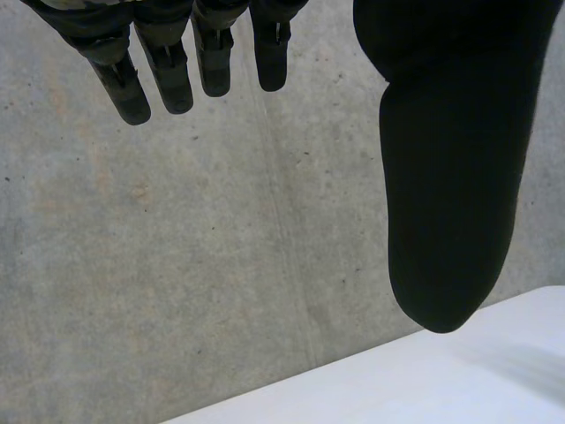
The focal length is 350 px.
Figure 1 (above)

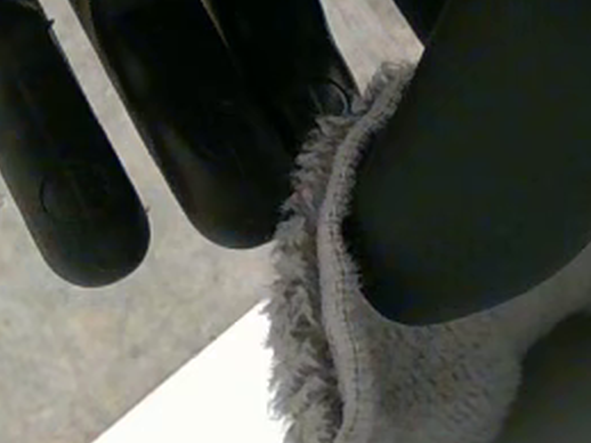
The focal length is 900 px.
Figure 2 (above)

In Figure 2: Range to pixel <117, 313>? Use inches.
24.4
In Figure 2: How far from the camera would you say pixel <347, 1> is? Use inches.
25.7
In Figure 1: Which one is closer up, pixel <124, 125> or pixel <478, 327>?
pixel <124, 125>
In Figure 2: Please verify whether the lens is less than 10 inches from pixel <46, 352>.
No
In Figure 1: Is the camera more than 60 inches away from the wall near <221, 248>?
No
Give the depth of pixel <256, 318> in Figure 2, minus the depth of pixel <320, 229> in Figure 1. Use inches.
-3.7
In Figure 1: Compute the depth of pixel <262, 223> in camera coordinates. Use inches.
26.5
